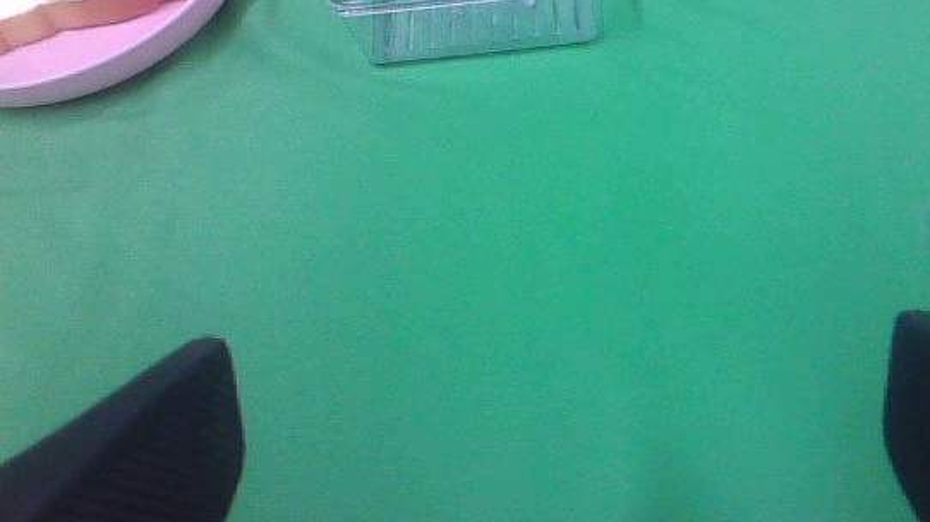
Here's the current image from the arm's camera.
Are the gripper fingertips closer than 0.19 metres to the plate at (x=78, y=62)? (Y/N)

N

